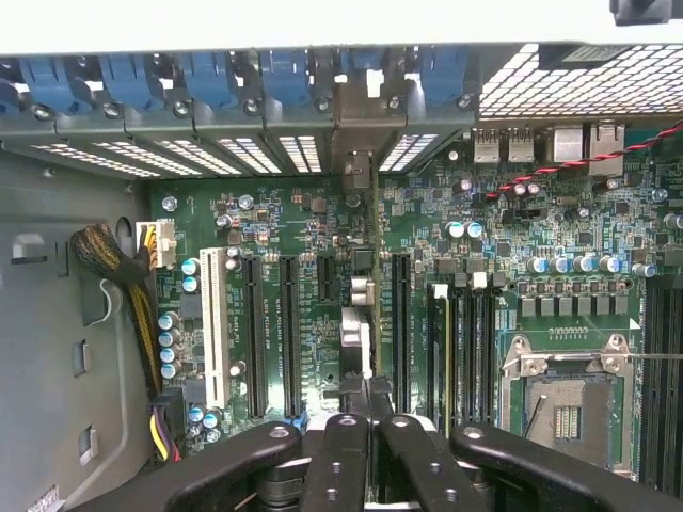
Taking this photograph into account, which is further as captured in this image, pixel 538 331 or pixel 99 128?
pixel 538 331

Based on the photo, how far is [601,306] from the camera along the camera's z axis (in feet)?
0.76

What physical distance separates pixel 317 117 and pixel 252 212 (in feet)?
0.38

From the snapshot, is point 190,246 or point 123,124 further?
point 190,246

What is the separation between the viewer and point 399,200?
0.760 feet

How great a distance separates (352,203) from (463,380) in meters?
0.12

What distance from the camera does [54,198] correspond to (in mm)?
161

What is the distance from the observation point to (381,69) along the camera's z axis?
4.67 inches

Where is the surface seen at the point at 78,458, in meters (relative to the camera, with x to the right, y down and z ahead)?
(-0.110, 0.082, 0.174)

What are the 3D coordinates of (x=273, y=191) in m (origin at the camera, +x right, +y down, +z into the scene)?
(-0.037, -0.038, 0.231)

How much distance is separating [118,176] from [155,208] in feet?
0.10

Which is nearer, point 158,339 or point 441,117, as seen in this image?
point 441,117

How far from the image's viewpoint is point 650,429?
240 mm

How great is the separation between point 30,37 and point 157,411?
183 millimetres

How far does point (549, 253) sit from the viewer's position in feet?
0.77

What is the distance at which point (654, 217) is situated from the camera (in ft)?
0.77

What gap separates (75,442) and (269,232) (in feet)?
0.43

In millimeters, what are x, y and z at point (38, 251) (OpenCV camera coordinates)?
(-111, -4, 153)

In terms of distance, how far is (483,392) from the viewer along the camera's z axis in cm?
23.7

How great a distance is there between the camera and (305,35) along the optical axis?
79 millimetres

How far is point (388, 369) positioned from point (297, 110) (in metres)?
0.16
